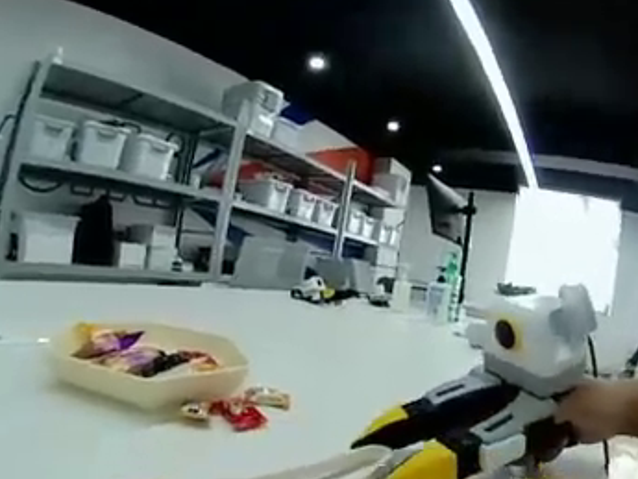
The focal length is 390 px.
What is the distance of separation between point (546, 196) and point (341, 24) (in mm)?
4023

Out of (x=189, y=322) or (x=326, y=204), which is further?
(x=326, y=204)

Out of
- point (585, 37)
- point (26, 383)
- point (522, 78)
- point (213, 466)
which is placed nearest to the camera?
point (213, 466)

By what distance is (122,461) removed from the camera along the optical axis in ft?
0.607

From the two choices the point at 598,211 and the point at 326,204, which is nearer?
the point at 326,204

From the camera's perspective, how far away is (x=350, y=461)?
0.227m

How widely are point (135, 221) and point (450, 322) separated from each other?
2.372 m

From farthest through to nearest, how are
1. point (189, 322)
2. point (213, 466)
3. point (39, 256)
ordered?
point (39, 256)
point (189, 322)
point (213, 466)

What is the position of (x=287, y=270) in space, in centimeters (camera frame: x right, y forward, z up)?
(-19.9, 246.7, -19.7)

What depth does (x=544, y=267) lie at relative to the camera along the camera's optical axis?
495.5cm

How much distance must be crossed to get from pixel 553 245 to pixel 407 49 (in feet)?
11.808

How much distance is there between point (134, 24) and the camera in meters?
2.480

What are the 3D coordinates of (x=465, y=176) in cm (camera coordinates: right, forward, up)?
(222.4, 572.0, 104.0)

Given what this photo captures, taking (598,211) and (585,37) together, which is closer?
(585,37)

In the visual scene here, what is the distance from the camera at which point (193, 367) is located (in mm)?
309

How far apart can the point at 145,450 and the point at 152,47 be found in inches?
126.29

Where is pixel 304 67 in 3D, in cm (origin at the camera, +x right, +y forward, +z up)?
(-16.7, 371.8, 177.0)

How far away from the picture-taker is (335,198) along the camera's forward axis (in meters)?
4.206

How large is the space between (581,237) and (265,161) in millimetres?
4446

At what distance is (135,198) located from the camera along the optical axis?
2.708m

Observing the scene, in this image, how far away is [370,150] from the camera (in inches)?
203.51

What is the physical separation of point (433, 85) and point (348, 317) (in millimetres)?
3411

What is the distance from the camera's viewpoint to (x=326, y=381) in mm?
426
